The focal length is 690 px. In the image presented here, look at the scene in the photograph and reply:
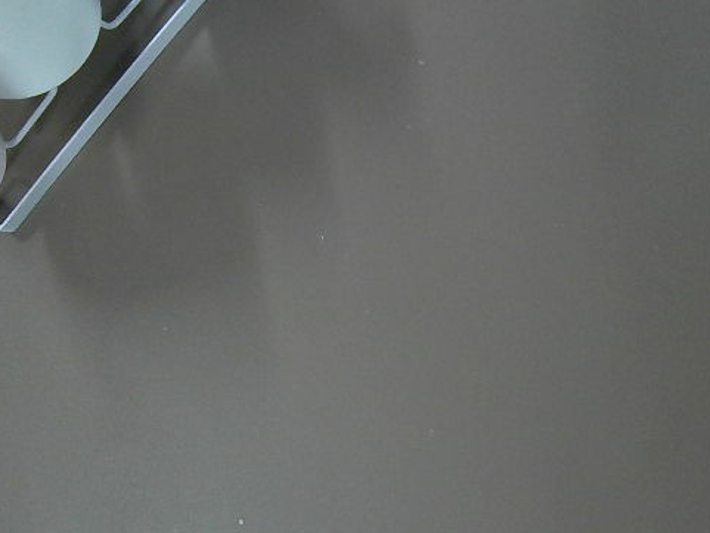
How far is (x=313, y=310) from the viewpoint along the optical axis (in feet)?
1.268

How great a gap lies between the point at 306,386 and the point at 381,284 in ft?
0.234

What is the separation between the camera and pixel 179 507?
15.43 inches

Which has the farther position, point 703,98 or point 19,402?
point 19,402

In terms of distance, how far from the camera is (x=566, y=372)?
375mm

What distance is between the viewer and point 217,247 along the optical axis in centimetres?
39.1

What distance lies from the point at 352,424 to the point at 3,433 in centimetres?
20.3

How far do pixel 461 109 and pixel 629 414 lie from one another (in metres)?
0.190

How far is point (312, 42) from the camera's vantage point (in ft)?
1.270

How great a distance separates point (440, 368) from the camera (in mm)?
380

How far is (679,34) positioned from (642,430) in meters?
0.216

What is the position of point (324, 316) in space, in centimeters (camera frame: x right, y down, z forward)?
(-1.7, 2.8, 38.6)

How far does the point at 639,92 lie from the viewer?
372 millimetres

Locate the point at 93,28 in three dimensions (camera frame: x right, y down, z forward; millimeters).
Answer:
(-118, -107, 311)

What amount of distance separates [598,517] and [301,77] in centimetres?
29.4

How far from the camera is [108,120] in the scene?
39.6 cm

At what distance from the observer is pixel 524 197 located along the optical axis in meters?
0.377

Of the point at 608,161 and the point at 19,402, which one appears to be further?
the point at 19,402

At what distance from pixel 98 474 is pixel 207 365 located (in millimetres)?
90

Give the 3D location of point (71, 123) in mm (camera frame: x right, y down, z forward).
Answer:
(-162, -82, 395)
